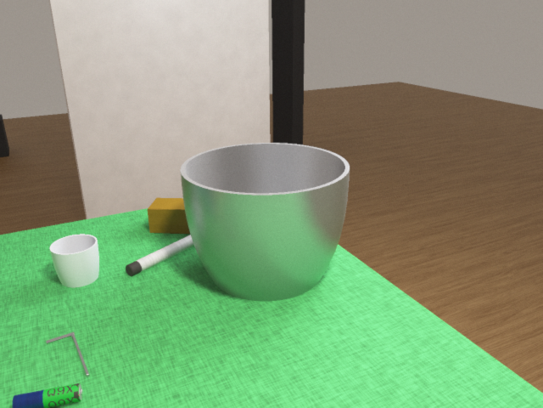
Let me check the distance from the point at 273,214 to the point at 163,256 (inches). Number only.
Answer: 8.2
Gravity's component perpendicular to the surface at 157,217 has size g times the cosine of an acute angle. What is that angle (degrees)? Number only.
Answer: 90
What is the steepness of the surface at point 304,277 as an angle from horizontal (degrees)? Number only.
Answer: 70
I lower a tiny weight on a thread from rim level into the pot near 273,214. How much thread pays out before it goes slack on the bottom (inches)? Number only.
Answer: 5.2
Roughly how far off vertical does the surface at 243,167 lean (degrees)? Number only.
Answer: 2
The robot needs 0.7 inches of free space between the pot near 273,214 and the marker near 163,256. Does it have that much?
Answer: Yep
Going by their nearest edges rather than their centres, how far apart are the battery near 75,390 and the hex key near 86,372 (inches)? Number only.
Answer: 0.7
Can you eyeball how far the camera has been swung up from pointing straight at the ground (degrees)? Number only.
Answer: 68
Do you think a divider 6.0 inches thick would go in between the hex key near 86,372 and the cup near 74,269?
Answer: Nope
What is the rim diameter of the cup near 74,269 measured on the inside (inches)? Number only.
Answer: 1.9
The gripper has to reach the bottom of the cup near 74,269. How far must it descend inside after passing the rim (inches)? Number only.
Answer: 1.7
